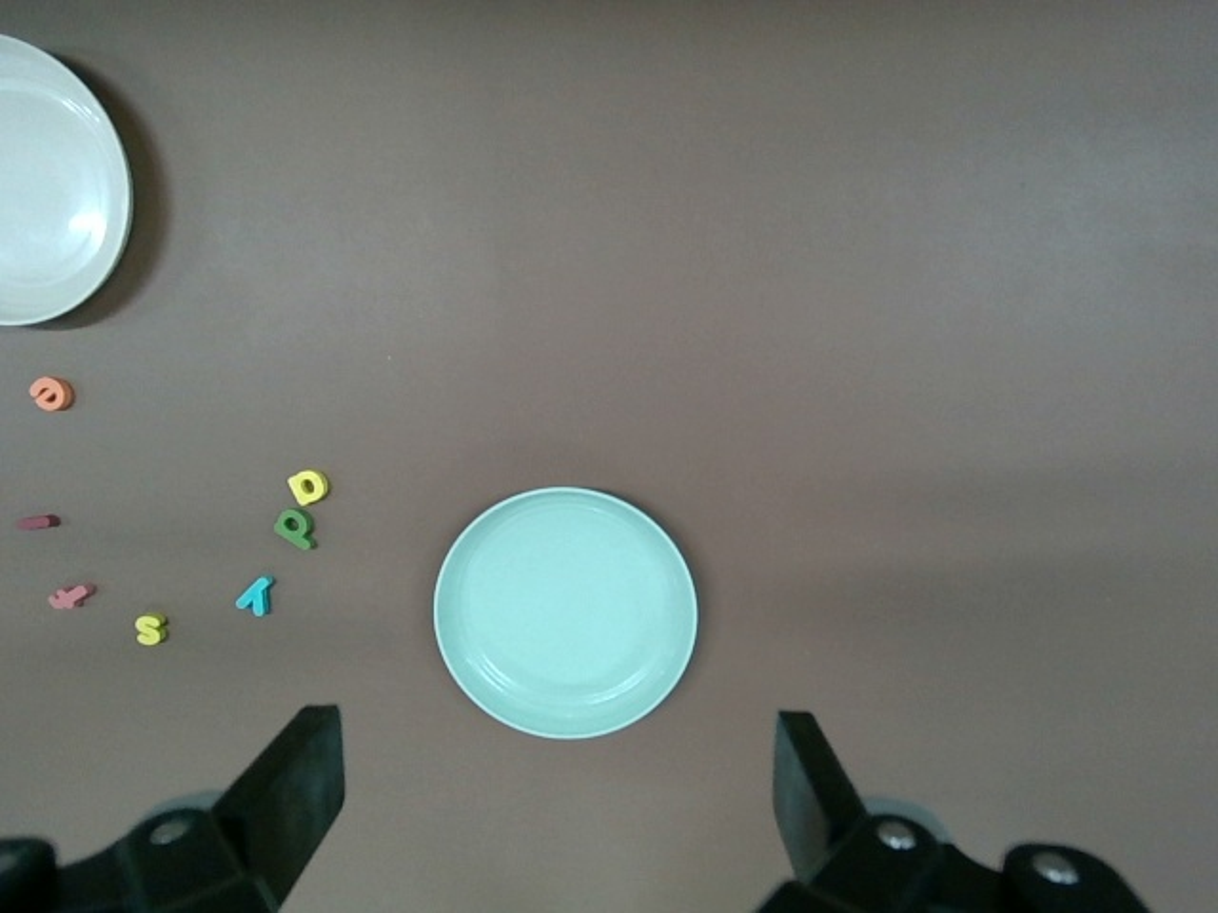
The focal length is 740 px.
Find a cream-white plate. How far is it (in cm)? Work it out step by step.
Position in the image: (65, 179)
Edge pixels: (65, 67), (65, 310)
Size in the image = 310 - 67 = 243 px
True size ≈ 16.9 cm
Depth = focal length * true size / size in the image = 740 * 16.9 / 243 = 51.5 cm
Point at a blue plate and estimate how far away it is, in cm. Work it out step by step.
Position in the image: (564, 590)
Edge pixels: (434, 612), (695, 612)
Size in the image = 695 - 434 = 261 px
True size ≈ 19.8 cm
Depth = focal length * true size / size in the image = 740 * 19.8 / 261 = 56.1 cm
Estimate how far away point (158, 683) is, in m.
0.61
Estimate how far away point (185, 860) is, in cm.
10.0
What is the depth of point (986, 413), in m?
0.54
